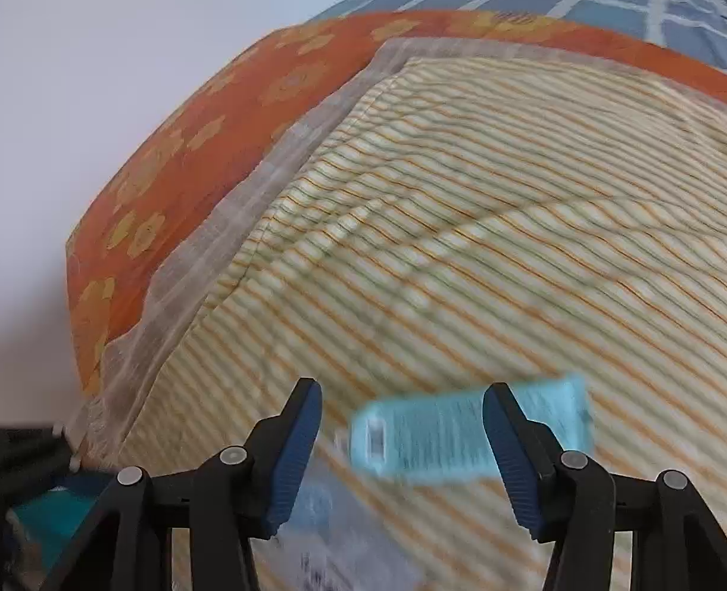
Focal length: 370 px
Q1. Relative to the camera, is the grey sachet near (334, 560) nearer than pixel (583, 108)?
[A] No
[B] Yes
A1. [B]

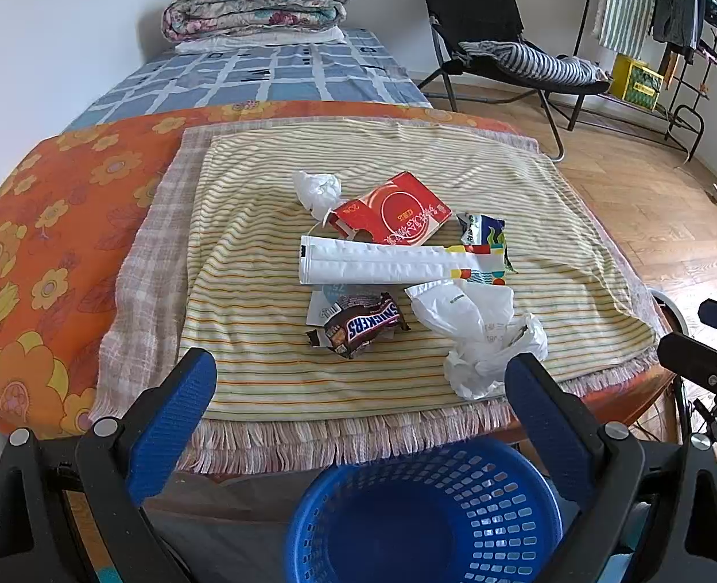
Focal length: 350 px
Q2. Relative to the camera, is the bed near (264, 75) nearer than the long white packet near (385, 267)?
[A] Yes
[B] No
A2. [B]

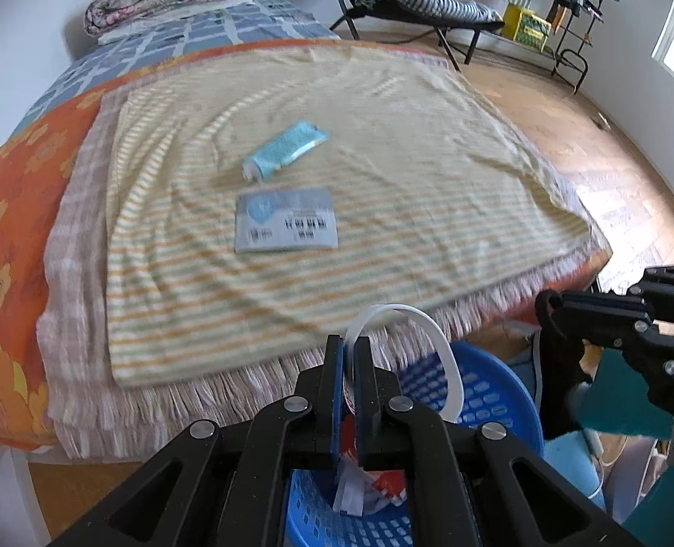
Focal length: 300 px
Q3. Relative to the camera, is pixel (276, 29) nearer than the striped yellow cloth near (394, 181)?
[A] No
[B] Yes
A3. [A]

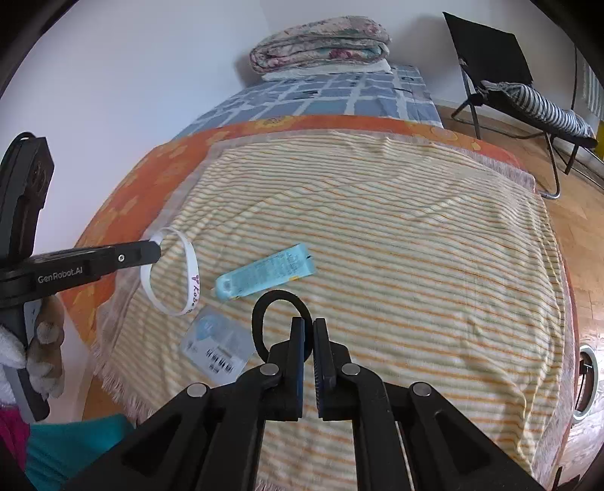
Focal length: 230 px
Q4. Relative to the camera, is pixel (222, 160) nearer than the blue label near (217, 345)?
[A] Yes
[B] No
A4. [B]

